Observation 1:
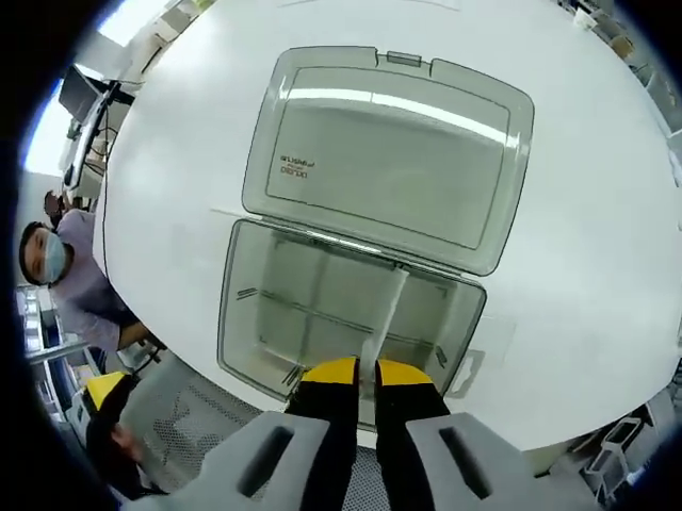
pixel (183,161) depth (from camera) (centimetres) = 19.2
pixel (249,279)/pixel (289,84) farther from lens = pixel (249,279)
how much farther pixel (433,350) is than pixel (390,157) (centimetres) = 4.3
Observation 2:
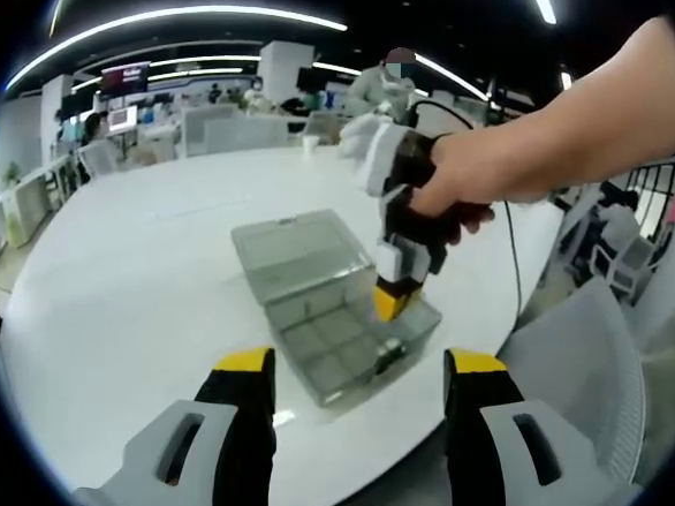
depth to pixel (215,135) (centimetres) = 94.8
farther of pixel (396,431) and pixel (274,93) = pixel (274,93)
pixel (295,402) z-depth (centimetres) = 20.2
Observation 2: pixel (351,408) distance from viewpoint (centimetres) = 20.3
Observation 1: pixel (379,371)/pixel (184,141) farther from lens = pixel (184,141)
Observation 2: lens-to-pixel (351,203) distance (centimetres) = 61.2
